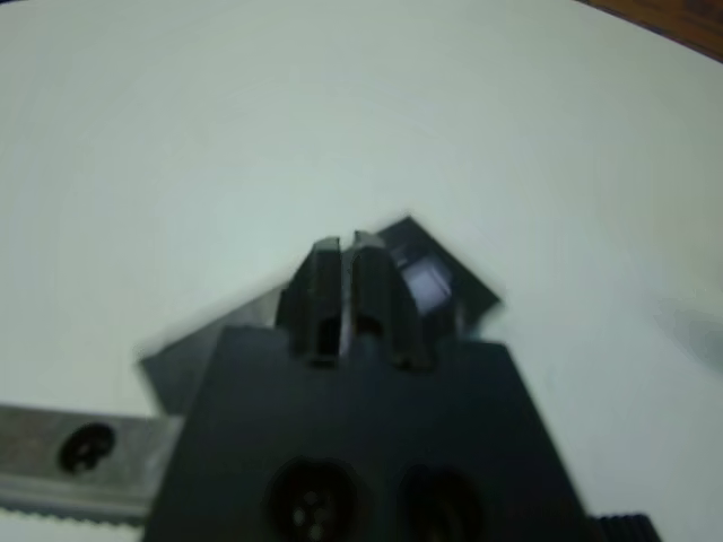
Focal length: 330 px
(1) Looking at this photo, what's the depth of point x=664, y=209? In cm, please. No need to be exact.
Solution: 19 cm
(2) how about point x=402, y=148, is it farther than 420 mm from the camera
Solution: Nope
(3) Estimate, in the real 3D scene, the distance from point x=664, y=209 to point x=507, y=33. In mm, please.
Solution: 252 mm
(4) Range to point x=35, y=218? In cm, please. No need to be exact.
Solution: 15 cm
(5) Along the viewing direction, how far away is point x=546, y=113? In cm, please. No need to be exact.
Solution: 24 cm
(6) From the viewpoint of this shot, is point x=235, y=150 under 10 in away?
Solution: Yep
